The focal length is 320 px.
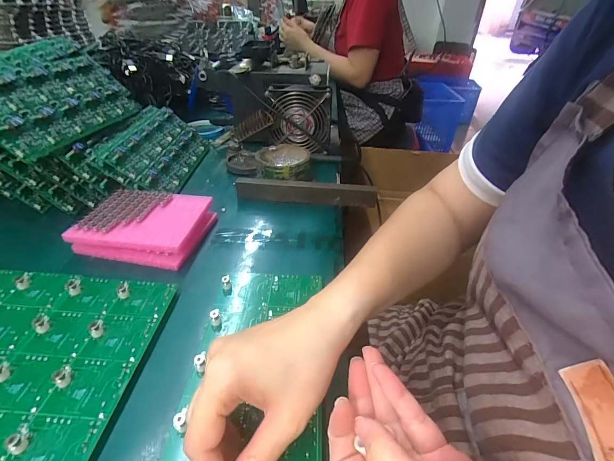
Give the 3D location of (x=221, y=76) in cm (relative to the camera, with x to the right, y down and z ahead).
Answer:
(-15.5, -28.1, 59.3)

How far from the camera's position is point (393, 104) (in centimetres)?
118.7

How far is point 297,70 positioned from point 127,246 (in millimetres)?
438

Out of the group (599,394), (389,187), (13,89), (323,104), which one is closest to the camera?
(599,394)

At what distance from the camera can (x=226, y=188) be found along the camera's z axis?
21.24 inches

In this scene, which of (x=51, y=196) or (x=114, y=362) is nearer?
(x=114, y=362)

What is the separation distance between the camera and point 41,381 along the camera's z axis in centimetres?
25.8

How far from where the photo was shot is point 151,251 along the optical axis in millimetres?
380

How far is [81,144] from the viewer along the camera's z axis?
0.45 m

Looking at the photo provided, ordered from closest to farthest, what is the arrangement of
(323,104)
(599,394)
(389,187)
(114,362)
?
1. (599,394)
2. (114,362)
3. (323,104)
4. (389,187)

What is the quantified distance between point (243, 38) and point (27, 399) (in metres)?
1.05

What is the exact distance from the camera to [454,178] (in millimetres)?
341

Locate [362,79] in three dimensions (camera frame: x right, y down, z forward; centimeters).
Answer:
(18.9, -51.0, 109.8)

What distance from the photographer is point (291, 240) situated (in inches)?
17.03

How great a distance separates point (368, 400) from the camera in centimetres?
20.4

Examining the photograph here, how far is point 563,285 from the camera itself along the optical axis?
164 mm

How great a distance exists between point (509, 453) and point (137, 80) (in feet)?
2.60

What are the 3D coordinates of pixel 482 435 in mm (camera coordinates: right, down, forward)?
(117, 136, 216)

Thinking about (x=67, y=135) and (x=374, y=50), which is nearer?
(x=67, y=135)

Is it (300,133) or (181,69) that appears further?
(181,69)

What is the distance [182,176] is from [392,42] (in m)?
0.93

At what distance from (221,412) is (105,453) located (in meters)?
0.11

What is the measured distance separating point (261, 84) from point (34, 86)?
0.34 m
